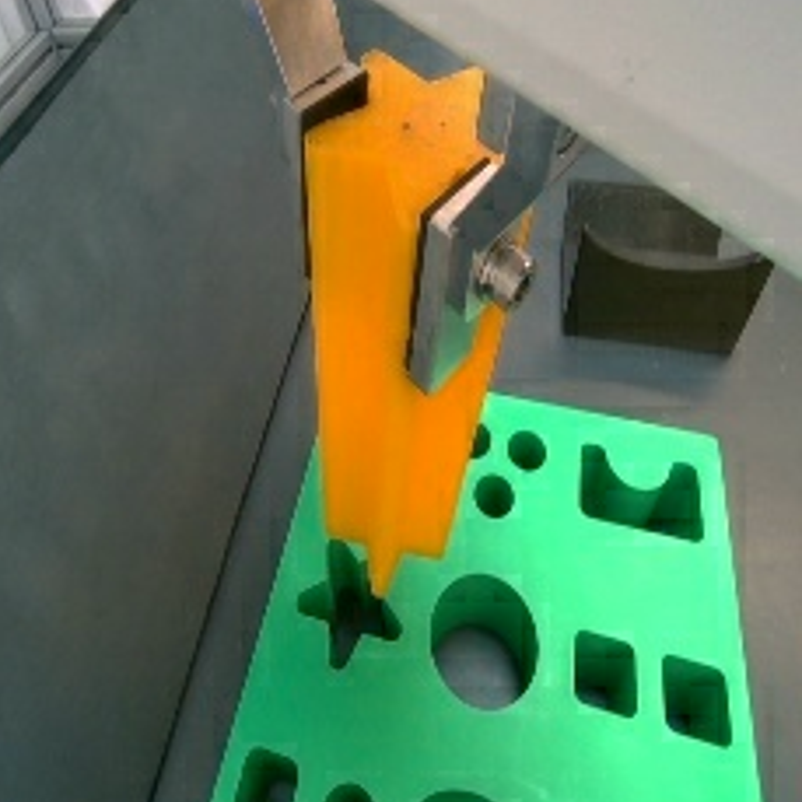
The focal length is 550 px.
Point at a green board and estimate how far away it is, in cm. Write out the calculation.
Pixel: (593, 551)
Endpoints: (264, 625), (737, 625)
Apparent span = 737 - 264 = 473 px
Real span: about 23.3 cm
Depth = focal length * real span / apparent span = 550 * 23.3 / 473 = 27.1 cm
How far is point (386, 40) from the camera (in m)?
0.592
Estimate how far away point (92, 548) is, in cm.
30.7
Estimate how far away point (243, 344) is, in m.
0.411
